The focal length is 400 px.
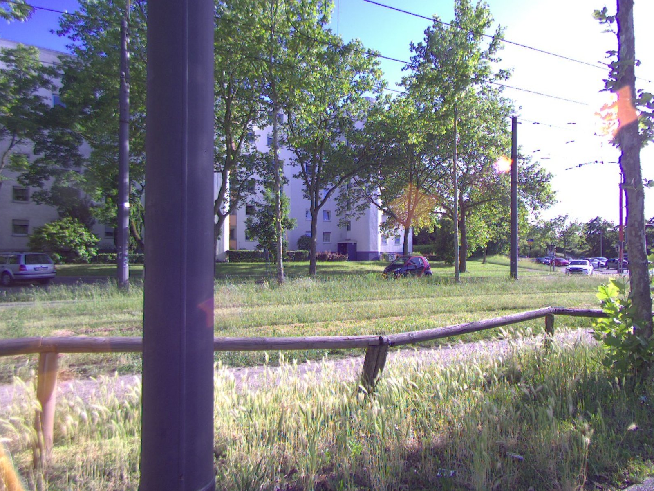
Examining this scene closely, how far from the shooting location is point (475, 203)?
3880 cm

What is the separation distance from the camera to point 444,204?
36.4 metres

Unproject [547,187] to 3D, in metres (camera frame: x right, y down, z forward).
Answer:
(16.99, -4.30, 30.57)

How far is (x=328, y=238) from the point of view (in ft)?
175

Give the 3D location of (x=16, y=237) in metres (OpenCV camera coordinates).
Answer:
(-26.72, -0.60, 35.44)

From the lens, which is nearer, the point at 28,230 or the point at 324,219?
the point at 28,230

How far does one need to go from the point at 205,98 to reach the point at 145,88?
0.27 meters

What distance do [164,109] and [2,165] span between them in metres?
36.0

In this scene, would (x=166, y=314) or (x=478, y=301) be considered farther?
(x=478, y=301)

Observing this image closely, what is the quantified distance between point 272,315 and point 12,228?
37693 mm

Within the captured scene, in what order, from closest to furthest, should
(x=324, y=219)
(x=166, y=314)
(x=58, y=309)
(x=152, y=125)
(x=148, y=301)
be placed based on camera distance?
(x=152, y=125), (x=166, y=314), (x=58, y=309), (x=148, y=301), (x=324, y=219)

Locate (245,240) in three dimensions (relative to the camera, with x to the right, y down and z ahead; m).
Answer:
(-9.37, -0.51, 46.95)

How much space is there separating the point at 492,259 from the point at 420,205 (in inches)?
883

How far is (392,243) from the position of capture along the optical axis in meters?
59.6

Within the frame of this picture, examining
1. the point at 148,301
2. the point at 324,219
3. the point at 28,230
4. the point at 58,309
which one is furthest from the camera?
the point at 324,219

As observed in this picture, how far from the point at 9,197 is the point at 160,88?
140 ft

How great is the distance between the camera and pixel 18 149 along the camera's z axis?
3561 cm

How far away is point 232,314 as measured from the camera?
26.7 ft

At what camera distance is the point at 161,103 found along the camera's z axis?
5.95 feet

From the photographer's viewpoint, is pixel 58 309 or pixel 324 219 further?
pixel 324 219

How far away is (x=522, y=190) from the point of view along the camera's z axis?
34.1 metres

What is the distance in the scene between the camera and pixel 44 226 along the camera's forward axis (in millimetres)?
32931

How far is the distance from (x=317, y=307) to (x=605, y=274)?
589 cm
